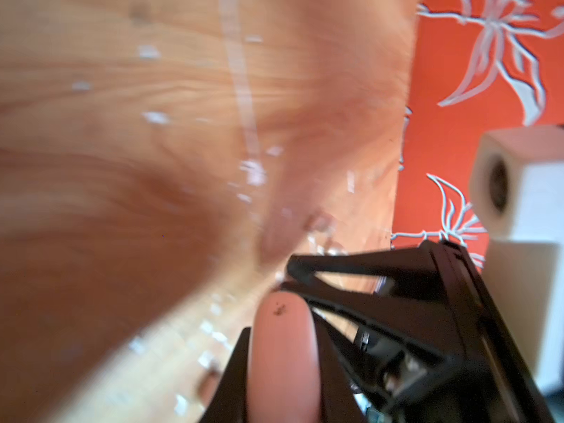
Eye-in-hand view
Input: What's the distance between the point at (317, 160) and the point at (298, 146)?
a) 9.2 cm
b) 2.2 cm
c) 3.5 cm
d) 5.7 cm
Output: c) 3.5 cm
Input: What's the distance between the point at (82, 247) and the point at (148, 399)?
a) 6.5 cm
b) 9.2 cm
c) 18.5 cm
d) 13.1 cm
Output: a) 6.5 cm
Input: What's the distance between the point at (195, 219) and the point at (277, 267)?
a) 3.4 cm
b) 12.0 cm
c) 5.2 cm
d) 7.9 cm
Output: d) 7.9 cm
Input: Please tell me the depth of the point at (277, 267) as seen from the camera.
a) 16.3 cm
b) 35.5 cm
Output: a) 16.3 cm
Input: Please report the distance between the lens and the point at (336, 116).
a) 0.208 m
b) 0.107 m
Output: a) 0.208 m
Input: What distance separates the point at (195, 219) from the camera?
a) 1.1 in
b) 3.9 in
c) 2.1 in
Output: b) 3.9 in
